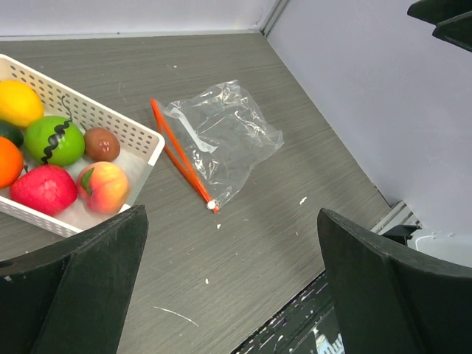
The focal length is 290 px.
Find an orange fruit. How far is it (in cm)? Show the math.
Position in the image: (10, 154)
Edge pixels: (11, 142), (11, 184)
Size in the image = 184 - 142 = 42 px
Actual size ≈ 5.7 cm
Distance from the camera = focal length · actual size / size in the image = 290 · 5.7 / 42 = 39.4 cm
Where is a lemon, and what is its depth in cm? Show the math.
Position in the image: (22, 108)
Edge pixels: (21, 82), (21, 127)
Size in the image = 127 - 82 = 45 px
Actual size ≈ 7.1 cm
Distance from the camera = focal length · actual size / size in the image = 290 · 7.1 / 45 = 45.8 cm
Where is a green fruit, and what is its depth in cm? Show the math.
Position in the image: (54, 141)
Edge pixels: (54, 116), (54, 164)
Size in the image = 164 - 116 = 48 px
Actual size ≈ 7.4 cm
Distance from the camera = focal length · actual size / size in the image = 290 · 7.4 / 48 = 44.7 cm
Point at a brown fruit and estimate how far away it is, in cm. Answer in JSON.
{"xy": [102, 144], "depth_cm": 48.1}
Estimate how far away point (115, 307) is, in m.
0.109
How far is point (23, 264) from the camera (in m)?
0.071
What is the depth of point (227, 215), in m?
0.583
